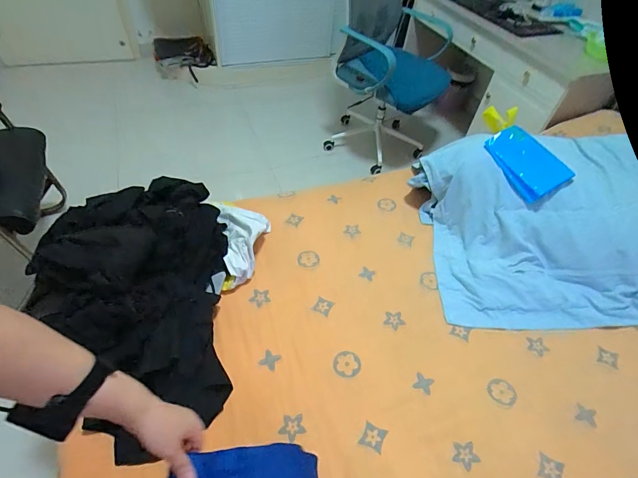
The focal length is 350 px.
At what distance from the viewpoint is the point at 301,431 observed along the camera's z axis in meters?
0.665

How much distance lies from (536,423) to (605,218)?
0.539m

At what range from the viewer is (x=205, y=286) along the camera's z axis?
79.9cm

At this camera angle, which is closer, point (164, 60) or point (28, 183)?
point (28, 183)

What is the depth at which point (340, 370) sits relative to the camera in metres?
0.737

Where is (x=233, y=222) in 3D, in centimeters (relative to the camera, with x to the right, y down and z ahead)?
(-22.0, -4.3, 91.1)

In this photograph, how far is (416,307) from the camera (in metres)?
0.855

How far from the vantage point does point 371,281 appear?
0.898 metres

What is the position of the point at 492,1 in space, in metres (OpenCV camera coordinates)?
(0.845, -1.158, 1.725)

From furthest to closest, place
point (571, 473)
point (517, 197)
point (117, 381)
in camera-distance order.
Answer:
point (517, 197) > point (571, 473) > point (117, 381)

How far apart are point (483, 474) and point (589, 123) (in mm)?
1317

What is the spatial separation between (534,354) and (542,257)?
25.1 centimetres

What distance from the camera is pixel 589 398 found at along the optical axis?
74.5cm

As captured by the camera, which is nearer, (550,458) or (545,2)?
(550,458)

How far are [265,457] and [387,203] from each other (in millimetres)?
770

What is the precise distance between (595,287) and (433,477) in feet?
2.076

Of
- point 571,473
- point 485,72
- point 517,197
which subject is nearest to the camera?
point 571,473

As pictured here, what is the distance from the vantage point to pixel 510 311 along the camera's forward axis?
0.861 metres

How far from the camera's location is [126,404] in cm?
40.8

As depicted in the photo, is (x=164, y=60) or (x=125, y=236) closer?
(x=125, y=236)

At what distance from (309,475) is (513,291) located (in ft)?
2.099

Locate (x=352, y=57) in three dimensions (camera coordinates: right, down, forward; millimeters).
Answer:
(161, -882, 1716)

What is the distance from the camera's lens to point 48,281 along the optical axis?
2.349ft
